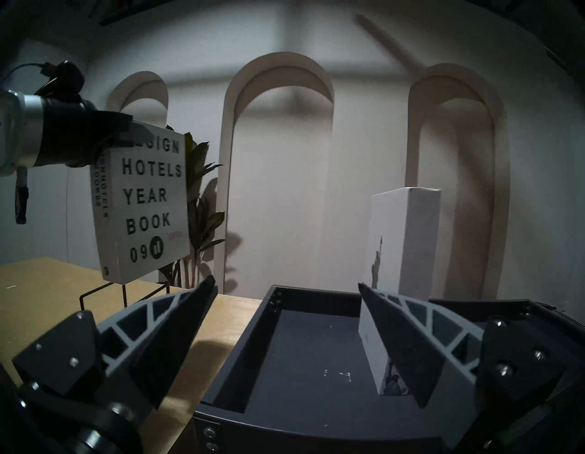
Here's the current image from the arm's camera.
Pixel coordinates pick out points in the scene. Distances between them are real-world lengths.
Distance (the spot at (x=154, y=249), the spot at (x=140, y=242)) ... 29 mm.
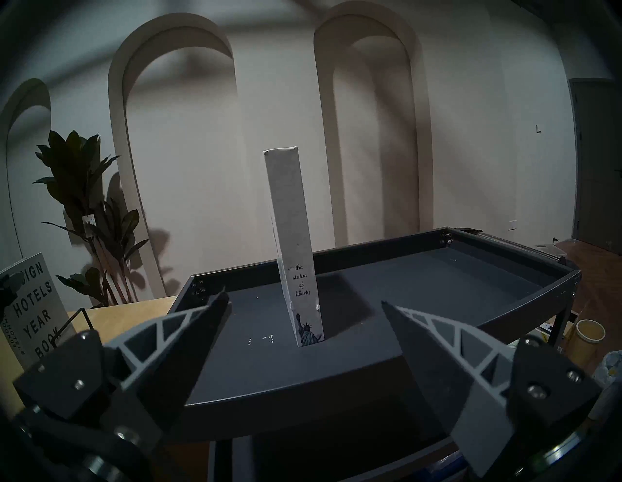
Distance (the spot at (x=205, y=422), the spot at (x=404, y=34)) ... 2277 mm.
